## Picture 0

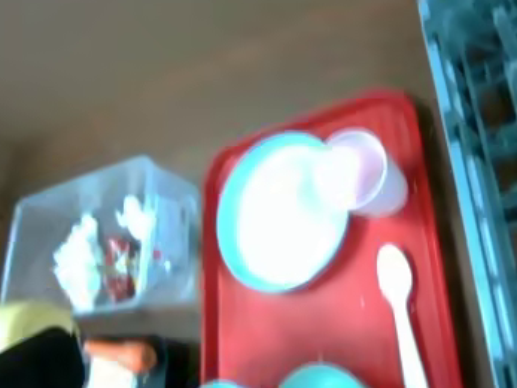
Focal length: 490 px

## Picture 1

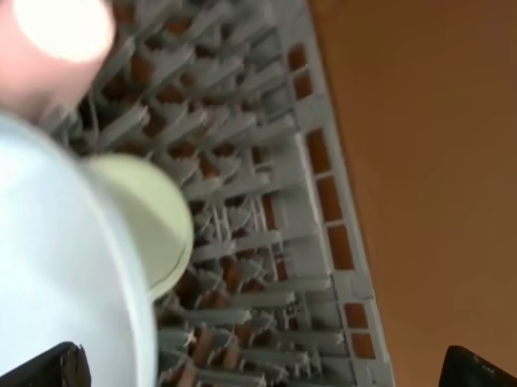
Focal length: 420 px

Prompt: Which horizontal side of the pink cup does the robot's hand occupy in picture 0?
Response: left

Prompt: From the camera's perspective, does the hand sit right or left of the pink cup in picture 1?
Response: right

